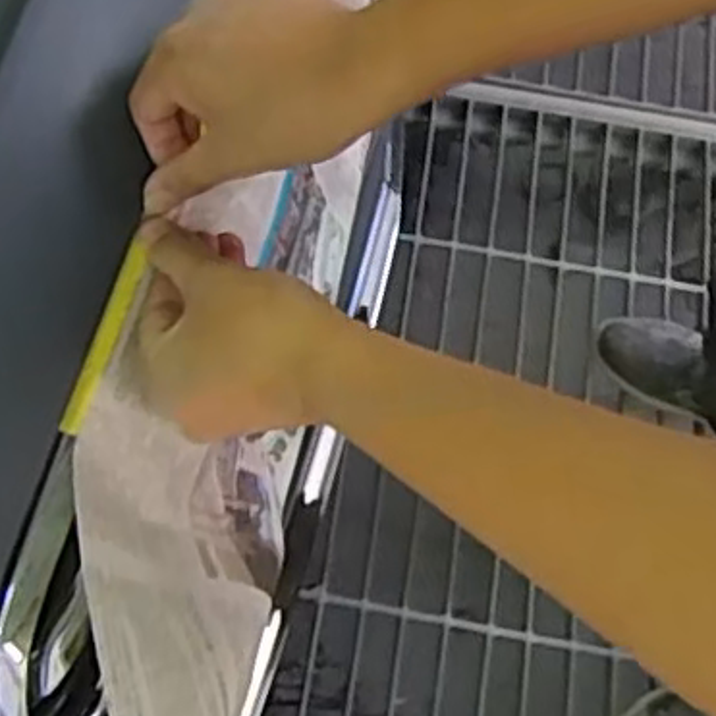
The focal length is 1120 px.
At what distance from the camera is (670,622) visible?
0.328 m

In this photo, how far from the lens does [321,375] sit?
42.8cm

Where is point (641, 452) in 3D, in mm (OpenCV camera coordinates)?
(91, 29, 370)

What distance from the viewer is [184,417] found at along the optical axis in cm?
48.2

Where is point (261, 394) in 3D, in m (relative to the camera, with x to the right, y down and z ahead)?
(-0.039, 0.014, 0.450)

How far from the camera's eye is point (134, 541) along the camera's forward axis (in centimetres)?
50.3

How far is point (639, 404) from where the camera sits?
131.5 centimetres

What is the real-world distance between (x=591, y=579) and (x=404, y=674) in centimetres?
102.9

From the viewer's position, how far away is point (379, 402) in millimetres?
413

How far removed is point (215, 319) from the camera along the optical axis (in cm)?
45.9

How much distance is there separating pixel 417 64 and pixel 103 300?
0.176m

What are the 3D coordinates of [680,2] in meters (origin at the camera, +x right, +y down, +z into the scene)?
(0.120, -0.132, 0.408)

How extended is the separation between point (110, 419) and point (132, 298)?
0.055 m

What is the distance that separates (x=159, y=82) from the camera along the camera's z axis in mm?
462

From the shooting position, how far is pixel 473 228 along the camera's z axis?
1.505 meters
